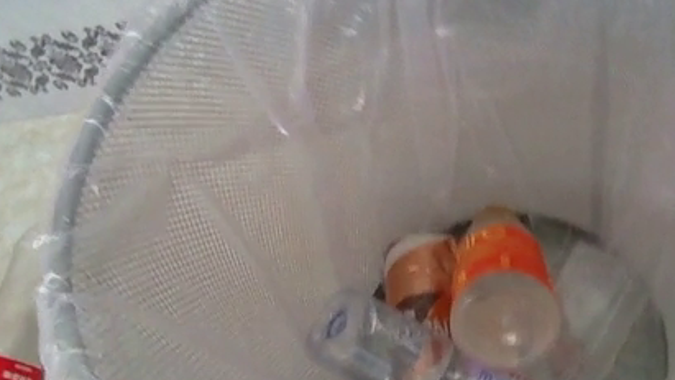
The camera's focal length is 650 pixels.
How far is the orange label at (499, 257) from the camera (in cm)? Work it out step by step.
Physical span ≈ 5.3 cm
Opposite edges: (456, 261), (543, 255)
Span in the image = √((543 − 456)² + (261 − 255)²) = 87 px
Depth = focal length × physical span / span in the image = 650 × 5.3 / 87 = 39.6 cm
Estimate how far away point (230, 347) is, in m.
0.305
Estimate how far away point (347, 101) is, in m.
0.347
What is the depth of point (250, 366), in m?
0.316
